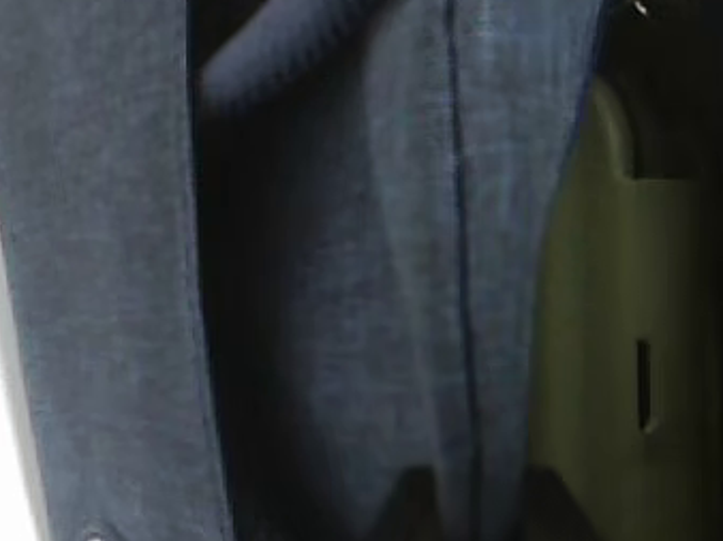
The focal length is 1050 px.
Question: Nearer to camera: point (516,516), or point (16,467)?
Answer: point (516,516)

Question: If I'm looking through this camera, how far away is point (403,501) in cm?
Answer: about 11 cm

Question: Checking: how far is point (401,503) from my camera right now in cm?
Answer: about 11 cm

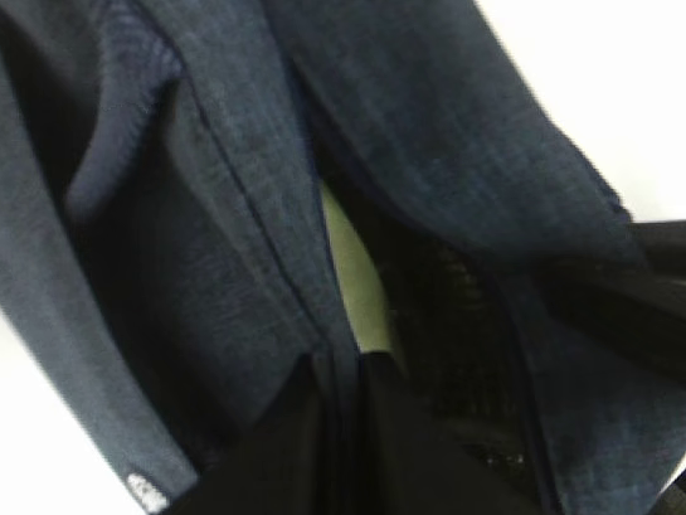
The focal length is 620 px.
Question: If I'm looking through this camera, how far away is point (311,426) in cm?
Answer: about 9 cm

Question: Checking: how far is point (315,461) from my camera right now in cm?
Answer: about 8 cm

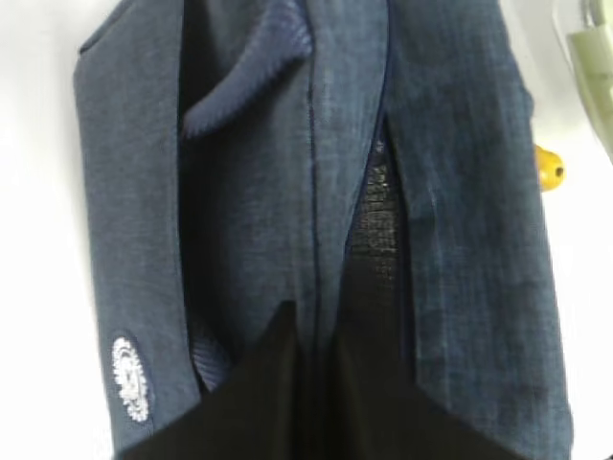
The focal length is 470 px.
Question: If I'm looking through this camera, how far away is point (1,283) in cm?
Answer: about 20 cm

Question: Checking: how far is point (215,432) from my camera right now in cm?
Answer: about 6 cm

